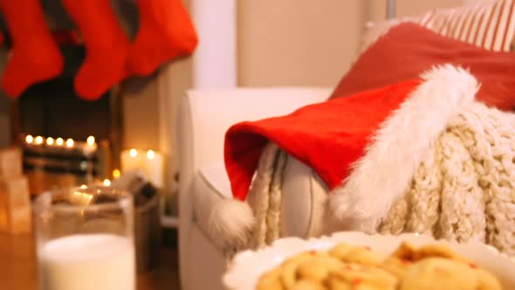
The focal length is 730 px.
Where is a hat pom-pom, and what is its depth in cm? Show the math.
Pixel: (232, 221)
Edge pixels: (222, 200), (243, 245)
Apparent size = sqrt((243 - 222)^2 + (245 - 200)^2) = 50 px
Real size: about 6.7 cm
Depth = focal length * real size / apparent size = 730 * 6.7 / 50 = 97.8 cm
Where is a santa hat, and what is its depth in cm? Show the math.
Pixel: (350, 148)
Edge pixels: (211, 217), (476, 91)
Apparent size = sqrt((476 - 211)^2 + (217 - 91)^2) = 293 px
Real size: about 36.6 cm
Depth = focal length * real size / apparent size = 730 * 36.6 / 293 = 91.2 cm
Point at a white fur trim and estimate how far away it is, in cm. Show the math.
Pixel: (401, 148)
Edge pixels: (341, 225), (460, 68)
Apparent size = sqrt((460 - 341)^2 + (225 - 68)^2) = 197 px
Real size: about 23.7 cm
Depth = focal length * real size / apparent size = 730 * 23.7 / 197 = 87.8 cm
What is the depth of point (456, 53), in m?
1.274
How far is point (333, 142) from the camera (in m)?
0.897
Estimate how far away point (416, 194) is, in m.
0.868
